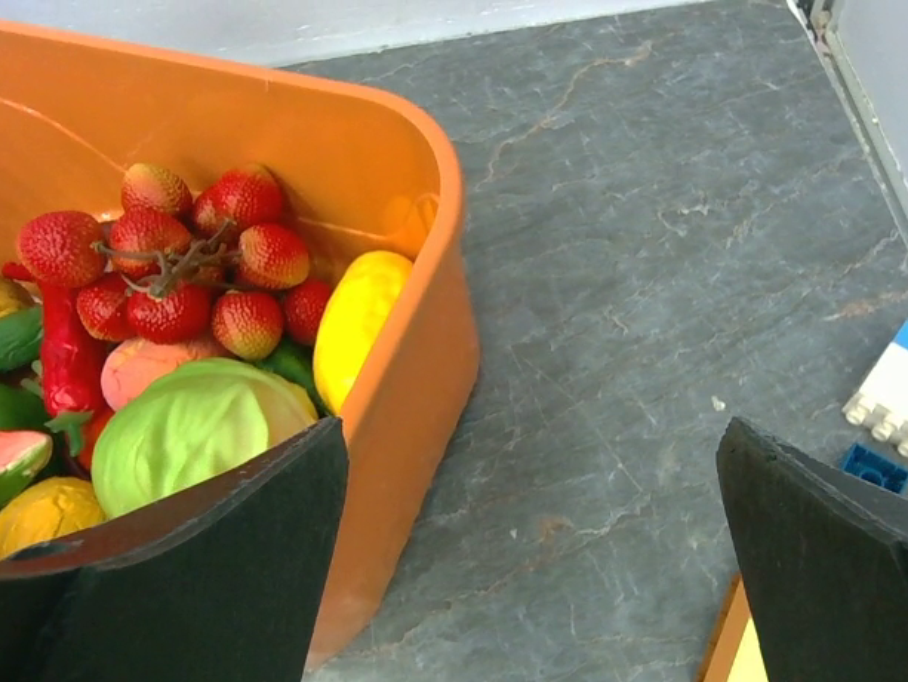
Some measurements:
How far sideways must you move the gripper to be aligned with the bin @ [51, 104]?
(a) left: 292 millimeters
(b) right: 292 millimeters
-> a
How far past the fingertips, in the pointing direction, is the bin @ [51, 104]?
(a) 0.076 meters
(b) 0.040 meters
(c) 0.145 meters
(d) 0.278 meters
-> d
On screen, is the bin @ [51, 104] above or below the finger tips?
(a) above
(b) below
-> a
